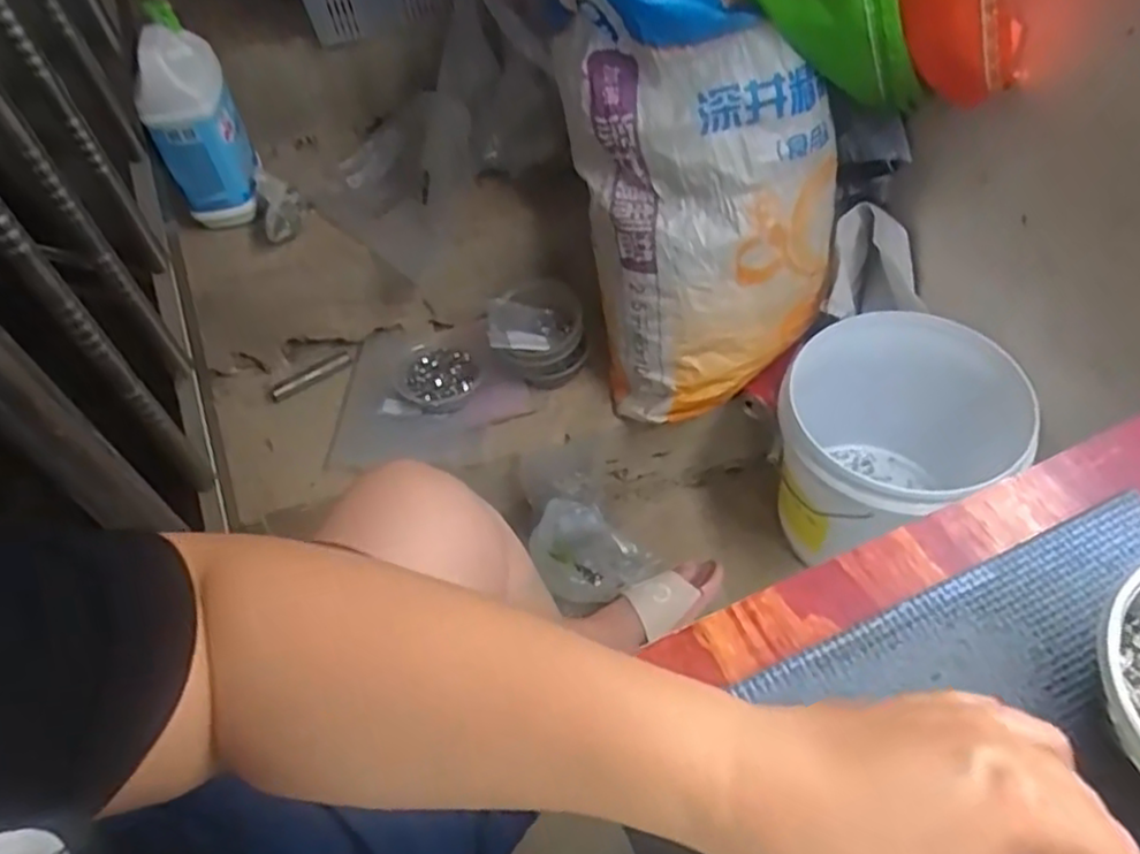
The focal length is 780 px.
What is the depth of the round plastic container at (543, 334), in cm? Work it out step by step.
Edge pixels: (543, 278), (543, 389)
Physical span ≈ 14.8 cm
Span in the image = 389 - 278 = 111 px
Distance = focal length · physical span / span in the image = 780 · 14.8 / 111 = 104.0 cm
